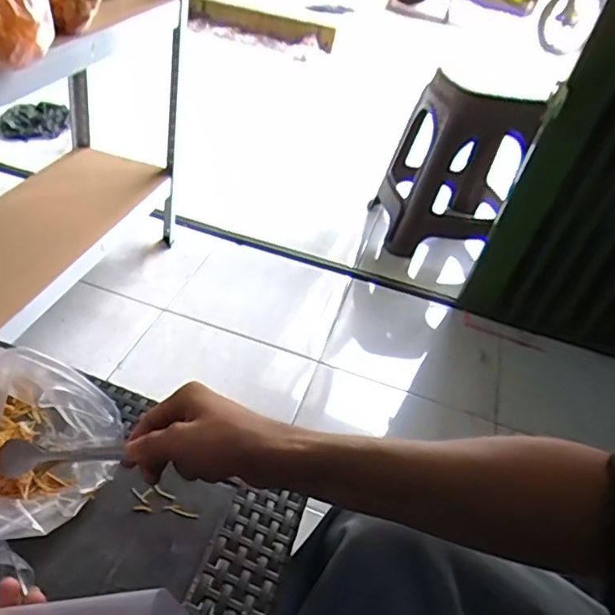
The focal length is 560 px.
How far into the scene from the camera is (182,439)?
36.9 centimetres

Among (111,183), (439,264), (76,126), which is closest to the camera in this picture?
(111,183)

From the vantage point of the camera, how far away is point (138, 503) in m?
0.45

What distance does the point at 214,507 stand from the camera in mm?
466

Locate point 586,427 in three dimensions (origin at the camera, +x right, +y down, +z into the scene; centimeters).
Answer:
(67.8, 31.7, 156.5)

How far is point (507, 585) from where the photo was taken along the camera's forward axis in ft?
1.42

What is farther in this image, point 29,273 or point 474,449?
point 29,273

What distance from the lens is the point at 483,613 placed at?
1.387ft

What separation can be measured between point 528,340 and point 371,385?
19.54 inches

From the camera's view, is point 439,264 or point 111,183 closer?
point 111,183

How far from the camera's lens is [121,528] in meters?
0.42

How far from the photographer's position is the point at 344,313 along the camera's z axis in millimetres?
2228

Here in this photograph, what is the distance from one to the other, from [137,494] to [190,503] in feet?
0.15

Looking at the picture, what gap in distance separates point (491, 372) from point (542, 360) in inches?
5.91

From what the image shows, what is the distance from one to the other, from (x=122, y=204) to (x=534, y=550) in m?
1.22

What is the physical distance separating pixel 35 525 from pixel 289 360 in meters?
1.03

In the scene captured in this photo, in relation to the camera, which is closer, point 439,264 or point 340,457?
point 340,457

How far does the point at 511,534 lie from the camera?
1.256 feet

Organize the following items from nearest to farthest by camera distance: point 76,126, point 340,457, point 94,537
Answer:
point 340,457 → point 94,537 → point 76,126

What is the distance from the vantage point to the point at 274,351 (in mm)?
1369

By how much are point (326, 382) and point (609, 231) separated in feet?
2.24

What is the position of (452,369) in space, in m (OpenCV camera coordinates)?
(0.346, 0.168, 1.505)

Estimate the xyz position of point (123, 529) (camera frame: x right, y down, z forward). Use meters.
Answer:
(-0.151, 0.184, 0.424)
